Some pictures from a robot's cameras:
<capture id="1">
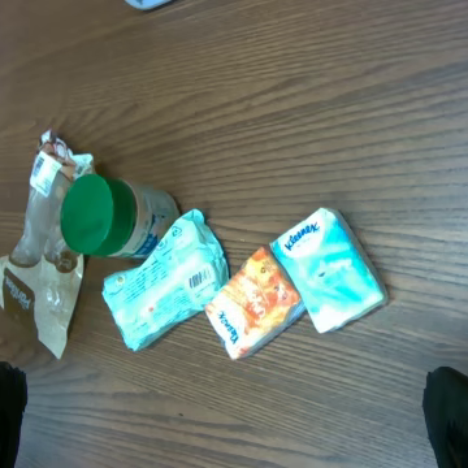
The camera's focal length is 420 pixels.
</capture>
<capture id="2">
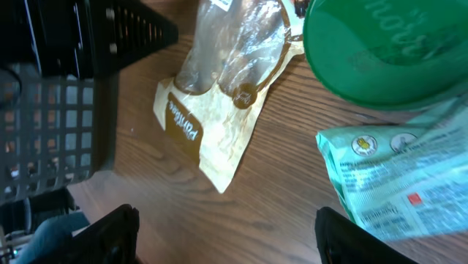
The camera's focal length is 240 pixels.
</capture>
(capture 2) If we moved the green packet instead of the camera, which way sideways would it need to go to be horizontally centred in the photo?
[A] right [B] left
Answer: [B]
